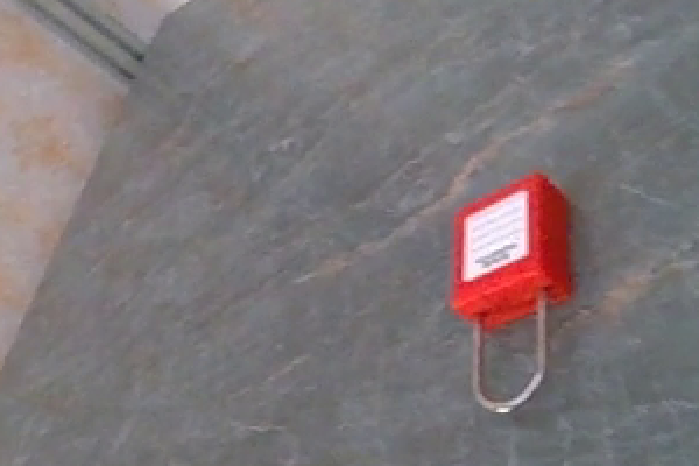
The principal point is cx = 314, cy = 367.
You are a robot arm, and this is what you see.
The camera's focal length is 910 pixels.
Tell me the coordinates of the red padlock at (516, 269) in the camera's frame of reference, where the axes are x right, y up, z backward, in centimetres.
Answer: [6.8, 3.3, -31.0]
